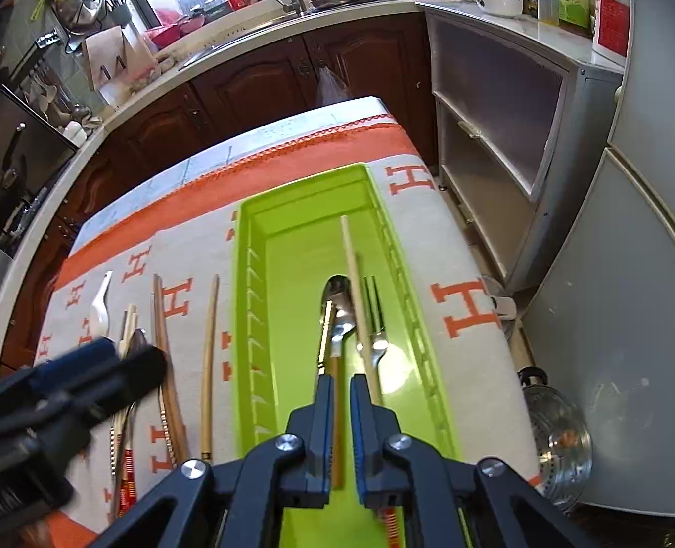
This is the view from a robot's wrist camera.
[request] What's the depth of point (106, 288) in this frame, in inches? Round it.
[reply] 13 inches.
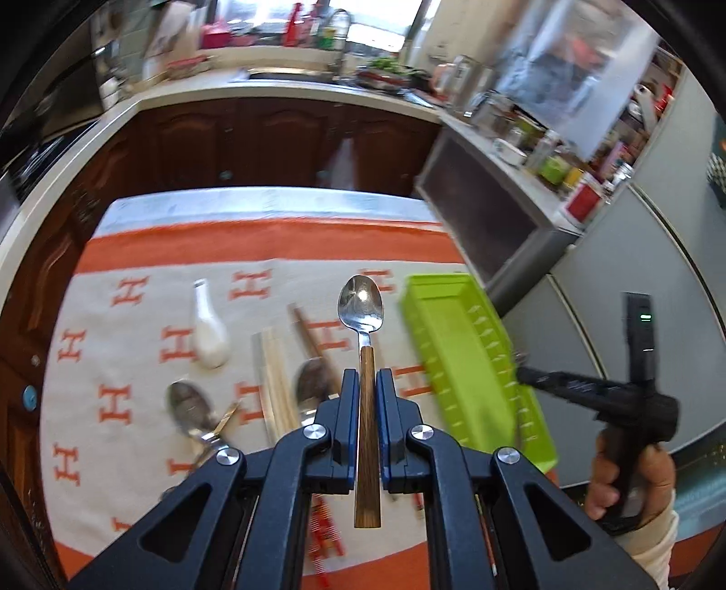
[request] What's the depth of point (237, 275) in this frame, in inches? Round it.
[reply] 13 inches.
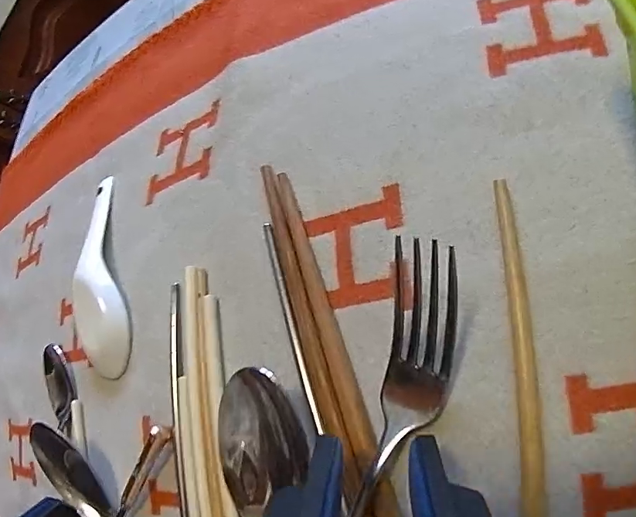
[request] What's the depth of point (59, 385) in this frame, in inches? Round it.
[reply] 9 inches.
